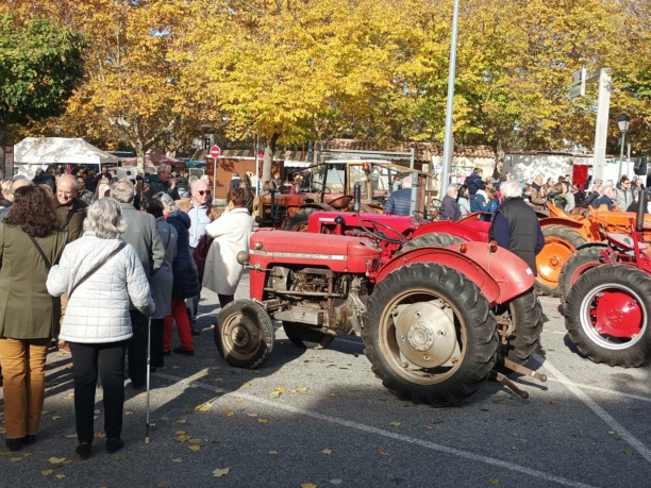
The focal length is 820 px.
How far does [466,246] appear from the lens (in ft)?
21.5

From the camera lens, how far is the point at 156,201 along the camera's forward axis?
7.51 m

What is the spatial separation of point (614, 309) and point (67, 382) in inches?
200

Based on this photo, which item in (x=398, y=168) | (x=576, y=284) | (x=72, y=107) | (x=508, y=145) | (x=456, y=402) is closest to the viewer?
(x=456, y=402)

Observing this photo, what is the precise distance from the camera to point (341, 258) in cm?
708

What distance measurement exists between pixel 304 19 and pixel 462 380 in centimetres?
2525

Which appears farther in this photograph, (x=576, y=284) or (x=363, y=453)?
(x=576, y=284)

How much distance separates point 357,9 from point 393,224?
21.8 meters

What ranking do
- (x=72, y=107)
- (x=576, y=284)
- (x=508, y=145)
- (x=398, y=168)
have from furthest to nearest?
(x=508, y=145) → (x=72, y=107) → (x=398, y=168) → (x=576, y=284)

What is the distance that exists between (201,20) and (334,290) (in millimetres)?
26809

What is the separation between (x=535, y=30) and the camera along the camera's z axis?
34086mm

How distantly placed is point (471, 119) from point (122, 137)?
16358mm

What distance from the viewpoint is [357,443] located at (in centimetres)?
536

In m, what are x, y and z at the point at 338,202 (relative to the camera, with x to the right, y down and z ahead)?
(0.25, -0.79, 15.63)

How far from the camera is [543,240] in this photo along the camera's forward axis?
835 centimetres

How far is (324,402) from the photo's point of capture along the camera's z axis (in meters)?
6.27

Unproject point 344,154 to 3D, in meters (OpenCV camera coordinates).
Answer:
(0.62, -2.93, 27.07)

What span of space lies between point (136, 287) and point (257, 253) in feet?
8.71

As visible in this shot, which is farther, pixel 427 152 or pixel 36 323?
pixel 427 152

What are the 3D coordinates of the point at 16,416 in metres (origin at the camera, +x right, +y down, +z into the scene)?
(-1.87, 1.05, 5.04)

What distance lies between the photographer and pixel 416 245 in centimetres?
871

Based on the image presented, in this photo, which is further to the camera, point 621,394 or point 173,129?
point 173,129

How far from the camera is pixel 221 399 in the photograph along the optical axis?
20.6 ft
